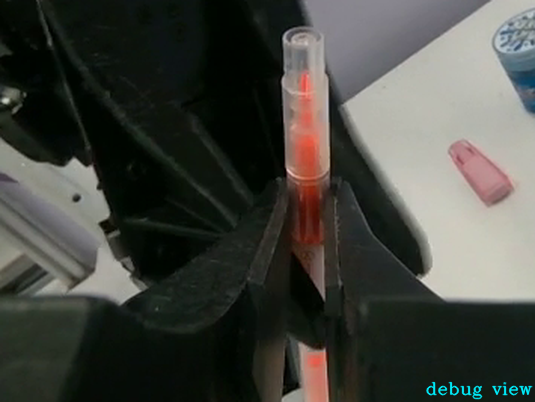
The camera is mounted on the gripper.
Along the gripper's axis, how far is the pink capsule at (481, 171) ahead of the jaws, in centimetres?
About 20.7 centimetres along the axis.

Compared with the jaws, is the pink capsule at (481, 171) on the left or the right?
Right!

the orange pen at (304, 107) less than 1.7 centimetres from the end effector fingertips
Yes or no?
No

